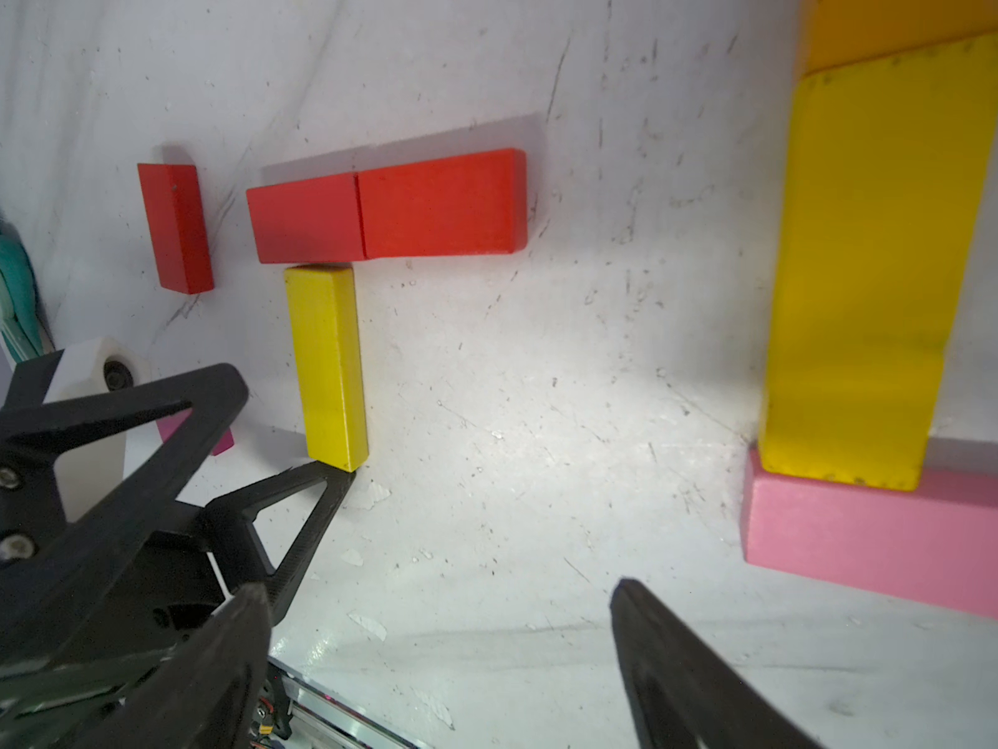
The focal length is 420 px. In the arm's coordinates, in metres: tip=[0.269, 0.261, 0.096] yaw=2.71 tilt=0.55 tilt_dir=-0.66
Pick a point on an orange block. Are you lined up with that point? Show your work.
Orange block: at (896, 26)
Where the gripper would land: (549, 442)
Gap right in the picture ≈ 0.062 m
Gap up in the picture ≈ 0.111 m
Picture right, in the arm's axes = (cos(yaw), sin(yaw)) = (cos(2.71), sin(2.71)) = (-0.908, 0.418)
Picture up, in the arm's axes = (-sin(yaw), cos(yaw)) = (-0.418, -0.908)
Move = gap right * picture right + gap up * picture up = 0.062 * (-0.908, 0.418) + 0.111 * (-0.418, -0.908) = (-0.103, -0.075) m
Goal = tip + move = (0.269, 0.261) + (-0.103, -0.075) = (0.166, 0.186) m
Length of the move = sqrt((-0.103)^2 + (-0.075)^2) = 0.127 m
Lined up (within 0.02 m)? 0.127 >= 0.02, so no
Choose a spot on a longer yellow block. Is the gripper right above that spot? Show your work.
Longer yellow block: at (874, 259)
Where the gripper would land: (549, 442)
Gap right in the picture ≈ 0.070 m
Gap up in the picture ≈ 0.070 m
Picture right, in the arm's axes = (cos(yaw), sin(yaw)) = (cos(2.71), sin(2.71)) = (-0.908, 0.418)
Picture up, in the arm's axes = (-sin(yaw), cos(yaw)) = (-0.418, -0.908)
Move = gap right * picture right + gap up * picture up = 0.070 * (-0.908, 0.418) + 0.070 * (-0.418, -0.908) = (-0.093, -0.034) m
Goal = tip + move = (0.269, 0.261) + (-0.093, -0.034) = (0.176, 0.227) m
Length of the move = sqrt((-0.093)^2 + (-0.034)^2) = 0.099 m
Lined up (within 0.02 m)? 0.099 >= 0.02, so no
